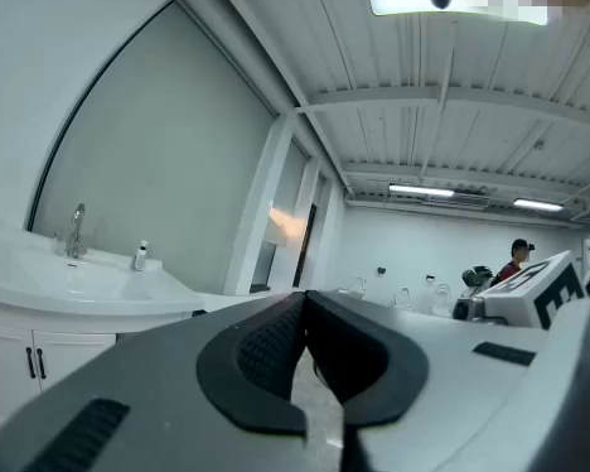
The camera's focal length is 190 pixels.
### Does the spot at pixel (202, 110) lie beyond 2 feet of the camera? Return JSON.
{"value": true}

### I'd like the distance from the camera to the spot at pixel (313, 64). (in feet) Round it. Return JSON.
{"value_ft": 4}

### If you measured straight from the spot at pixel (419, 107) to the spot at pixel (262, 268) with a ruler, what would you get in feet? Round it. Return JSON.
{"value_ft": 9}

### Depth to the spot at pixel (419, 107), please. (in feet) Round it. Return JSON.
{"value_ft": 5}

